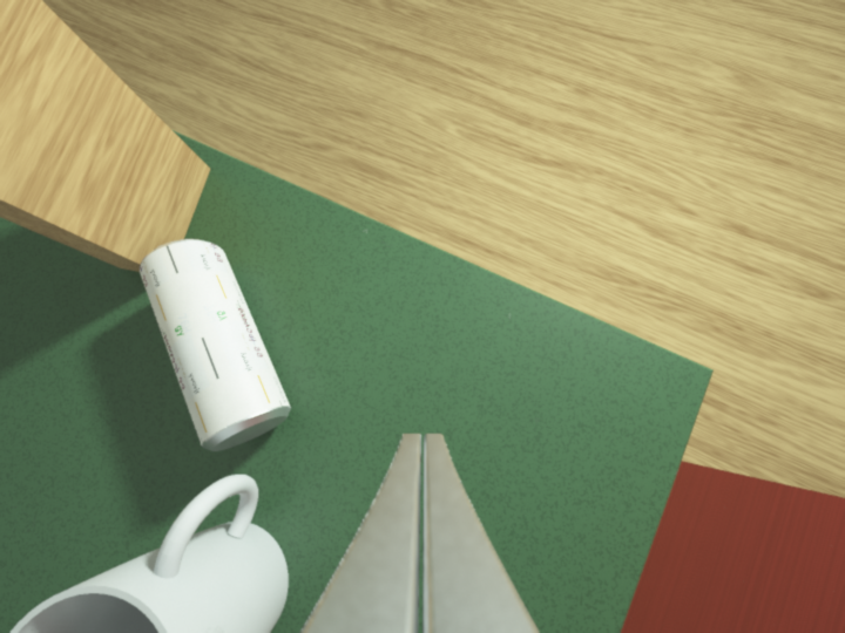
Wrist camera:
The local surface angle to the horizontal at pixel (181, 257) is 25 deg.
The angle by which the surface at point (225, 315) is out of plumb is 40 deg.
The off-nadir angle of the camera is 14 deg.
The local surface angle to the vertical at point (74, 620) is 1 deg.
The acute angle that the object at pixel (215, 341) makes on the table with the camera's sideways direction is 62 deg.
